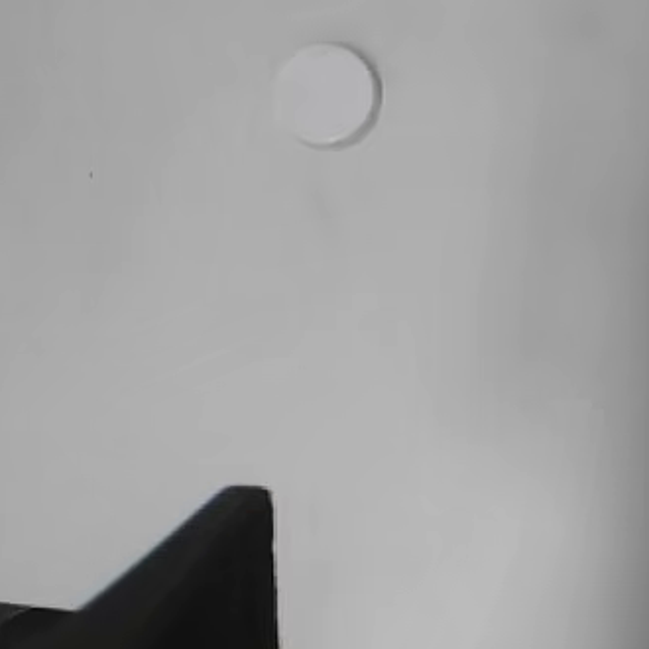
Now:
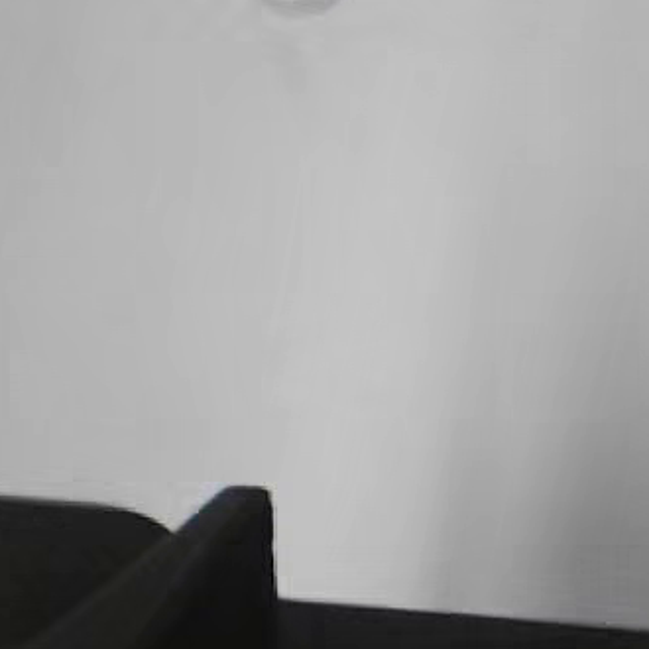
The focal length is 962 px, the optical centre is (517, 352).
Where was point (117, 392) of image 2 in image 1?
hidden
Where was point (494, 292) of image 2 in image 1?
[521, 444]
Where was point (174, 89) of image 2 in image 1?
[221, 239]
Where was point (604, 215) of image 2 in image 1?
[625, 368]
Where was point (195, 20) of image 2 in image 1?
[235, 164]
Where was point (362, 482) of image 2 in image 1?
[409, 619]
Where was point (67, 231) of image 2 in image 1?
[141, 384]
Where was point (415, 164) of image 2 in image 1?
[448, 315]
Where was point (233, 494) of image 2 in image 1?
on the gripper
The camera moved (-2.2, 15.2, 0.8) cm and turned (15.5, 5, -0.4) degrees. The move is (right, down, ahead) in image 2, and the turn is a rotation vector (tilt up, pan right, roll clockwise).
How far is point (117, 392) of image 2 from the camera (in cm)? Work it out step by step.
Match in image 1: hidden, so can't triangulate
Estimated depth ≈ 32.0 cm
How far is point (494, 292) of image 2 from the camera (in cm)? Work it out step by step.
Match in image 1: (521, 444)
Lens distortion: small
Corrected for the turn = (521, 444) rotated by (-15.5, -5, 0.4) degrees = (432, 721)
Disparity in y = 721 - 292 = 429 px
Pixels from centre = 721 - 352 = 369 px
Depth = (focal length × move down - pixels from centre × move ahead) / disparity = (962 × 15.2 - 369 × 0.8) / 429 = (14622.4 - 295.2) / 429 = 14327.2 / 429 = 33.4 cm
